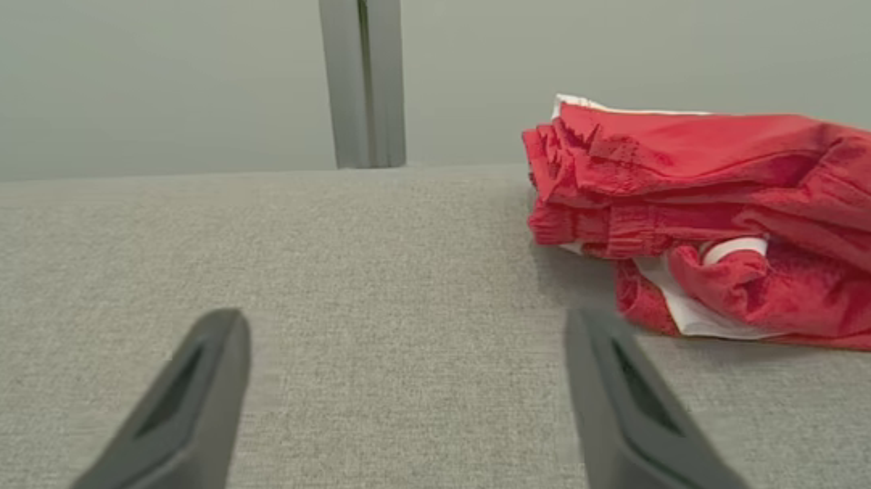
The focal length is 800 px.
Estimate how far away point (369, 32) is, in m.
0.772
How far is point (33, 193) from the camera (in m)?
0.513
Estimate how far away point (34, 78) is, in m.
0.808
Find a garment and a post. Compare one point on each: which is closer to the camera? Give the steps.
Garment: at (846, 222), depth: about 29.5 cm
Post: at (382, 13), depth: about 75.9 cm
Depths: 29.5 < 75.9
Closer to the camera: garment
